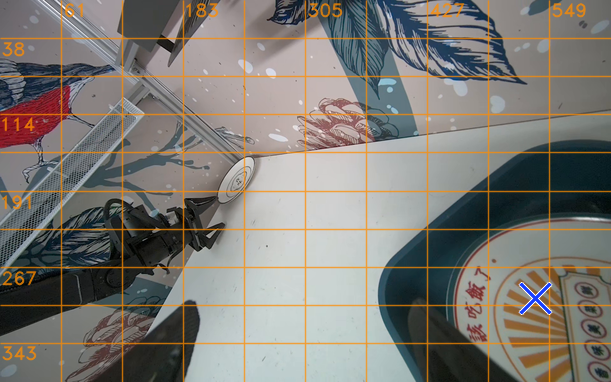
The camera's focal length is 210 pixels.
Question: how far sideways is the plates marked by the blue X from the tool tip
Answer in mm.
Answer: 195 mm to the right.

